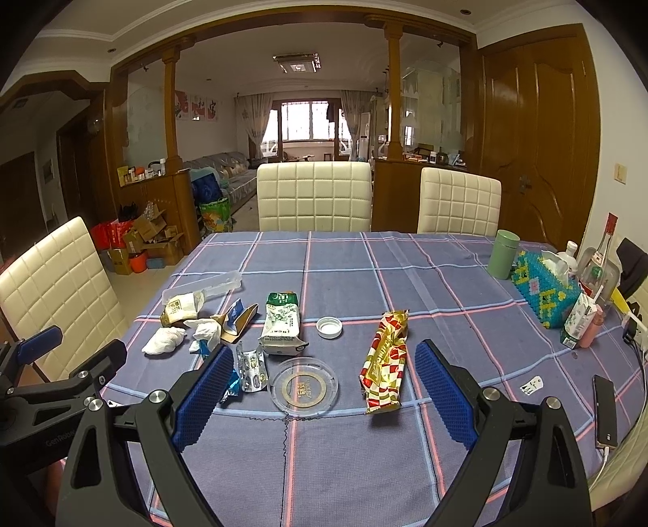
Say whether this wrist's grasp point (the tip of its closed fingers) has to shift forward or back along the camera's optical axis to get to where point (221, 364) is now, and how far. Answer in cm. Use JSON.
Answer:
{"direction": "back", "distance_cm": 3.0}

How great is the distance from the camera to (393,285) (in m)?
0.502

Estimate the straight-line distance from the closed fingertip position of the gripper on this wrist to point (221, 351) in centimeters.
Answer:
5.4

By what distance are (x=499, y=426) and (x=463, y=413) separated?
0.049 feet

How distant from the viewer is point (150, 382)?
27.7 centimetres

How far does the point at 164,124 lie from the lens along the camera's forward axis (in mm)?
1779

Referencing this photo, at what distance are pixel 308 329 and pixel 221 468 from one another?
249 millimetres

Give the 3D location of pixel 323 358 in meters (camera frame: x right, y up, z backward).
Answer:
(0.000, -0.117, -0.340)

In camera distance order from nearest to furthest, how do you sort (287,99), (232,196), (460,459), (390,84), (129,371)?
(460,459), (129,371), (390,84), (232,196), (287,99)

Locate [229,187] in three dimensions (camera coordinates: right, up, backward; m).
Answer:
(-1.348, 1.253, -3.214)

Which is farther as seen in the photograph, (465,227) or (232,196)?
(232,196)

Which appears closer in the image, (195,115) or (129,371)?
(129,371)

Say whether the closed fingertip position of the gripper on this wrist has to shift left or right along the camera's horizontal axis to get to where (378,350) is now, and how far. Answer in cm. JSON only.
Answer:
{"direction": "right", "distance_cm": 7.5}

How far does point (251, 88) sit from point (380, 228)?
4.710m

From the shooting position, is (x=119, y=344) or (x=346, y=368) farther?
(x=346, y=368)

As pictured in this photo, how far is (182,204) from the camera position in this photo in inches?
81.55

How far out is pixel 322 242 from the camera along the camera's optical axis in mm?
677

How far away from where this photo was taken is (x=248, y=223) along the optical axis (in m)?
3.050

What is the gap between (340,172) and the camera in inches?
31.05

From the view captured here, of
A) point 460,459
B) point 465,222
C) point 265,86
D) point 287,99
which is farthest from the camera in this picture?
point 287,99

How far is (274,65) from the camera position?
10.197 ft

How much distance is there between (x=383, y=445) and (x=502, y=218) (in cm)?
197.6

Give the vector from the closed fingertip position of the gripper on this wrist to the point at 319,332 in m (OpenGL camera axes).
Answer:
(-0.007, -0.049, -0.246)

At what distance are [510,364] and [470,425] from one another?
0.360 meters

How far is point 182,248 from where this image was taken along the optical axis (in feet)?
7.479

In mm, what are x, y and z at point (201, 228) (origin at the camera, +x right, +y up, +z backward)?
(-1392, 543, -2572)

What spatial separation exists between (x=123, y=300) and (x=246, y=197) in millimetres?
2671
